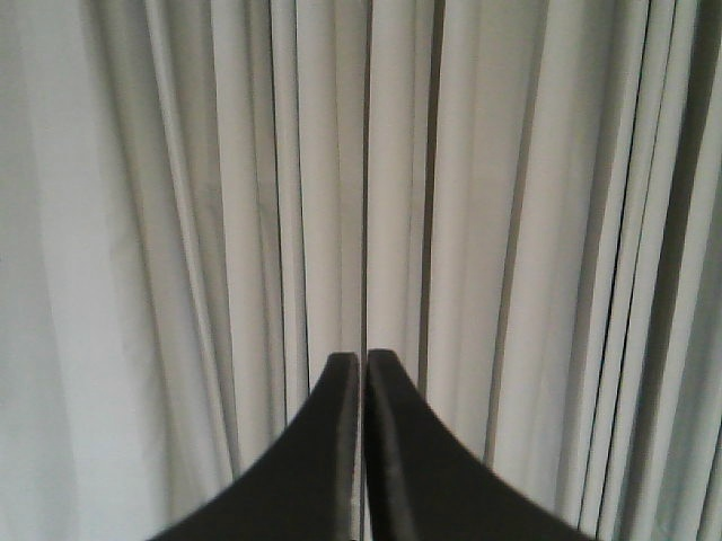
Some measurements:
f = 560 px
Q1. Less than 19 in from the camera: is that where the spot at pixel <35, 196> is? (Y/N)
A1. N

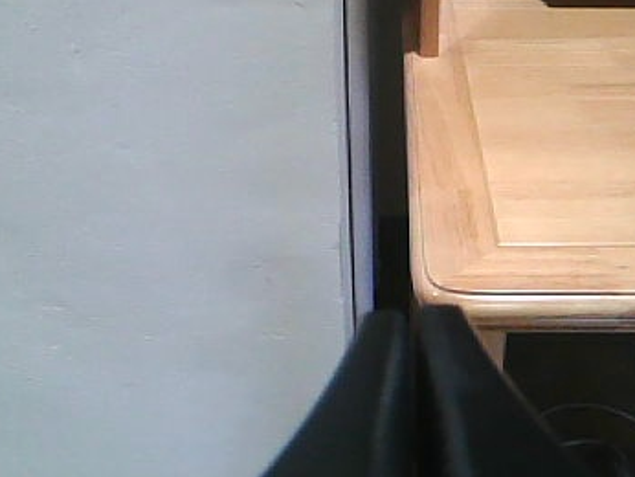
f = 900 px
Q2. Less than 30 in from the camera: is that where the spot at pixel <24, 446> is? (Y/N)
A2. N

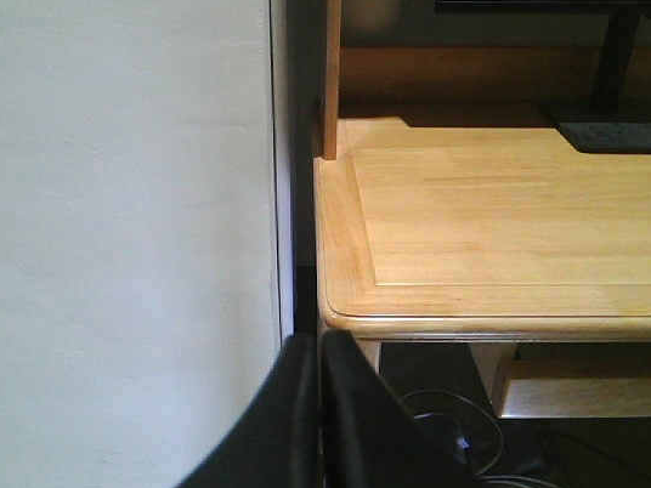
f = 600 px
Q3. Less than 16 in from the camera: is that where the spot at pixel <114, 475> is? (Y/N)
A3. N

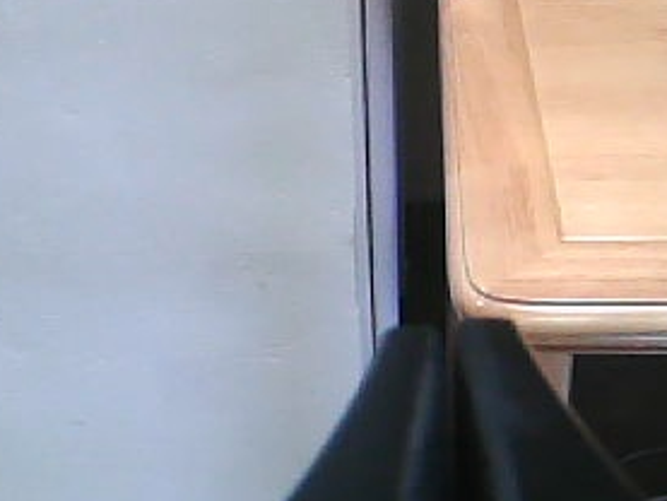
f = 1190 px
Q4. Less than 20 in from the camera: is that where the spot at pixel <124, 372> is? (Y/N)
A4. N

